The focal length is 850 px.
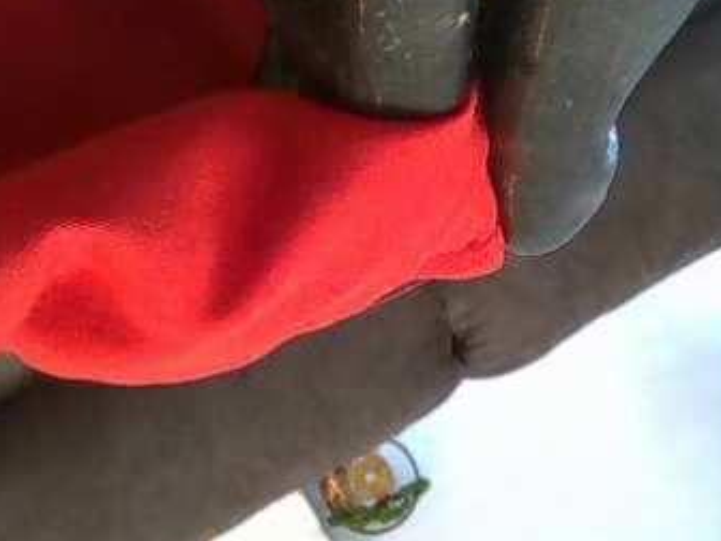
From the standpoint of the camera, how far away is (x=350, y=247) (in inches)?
2.64

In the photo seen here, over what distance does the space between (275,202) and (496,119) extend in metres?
0.020

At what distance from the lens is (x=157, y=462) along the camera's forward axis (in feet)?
2.566

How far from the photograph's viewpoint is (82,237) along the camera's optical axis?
0.195 ft

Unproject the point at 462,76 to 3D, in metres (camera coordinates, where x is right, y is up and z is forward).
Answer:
(0.008, 0.015, 0.065)

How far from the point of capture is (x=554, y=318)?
0.842m

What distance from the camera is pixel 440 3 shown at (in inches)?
2.25

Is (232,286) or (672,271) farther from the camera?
(672,271)

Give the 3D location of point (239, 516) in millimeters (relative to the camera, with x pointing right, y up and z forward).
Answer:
(-116, -236, 829)

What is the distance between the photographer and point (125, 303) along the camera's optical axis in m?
0.062

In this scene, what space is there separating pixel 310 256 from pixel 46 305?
20 mm

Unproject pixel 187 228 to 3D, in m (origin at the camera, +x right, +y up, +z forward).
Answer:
(-0.012, 0.003, 0.061)

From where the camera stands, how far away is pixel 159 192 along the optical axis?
0.061 metres

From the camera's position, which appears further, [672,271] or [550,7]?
[672,271]

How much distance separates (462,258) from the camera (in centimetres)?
9.3

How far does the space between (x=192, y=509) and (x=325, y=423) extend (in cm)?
14.5

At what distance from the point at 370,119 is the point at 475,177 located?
0.046 ft

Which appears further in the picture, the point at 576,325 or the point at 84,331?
the point at 576,325

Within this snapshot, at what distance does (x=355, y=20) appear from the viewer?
57 millimetres

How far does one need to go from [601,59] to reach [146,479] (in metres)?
0.780
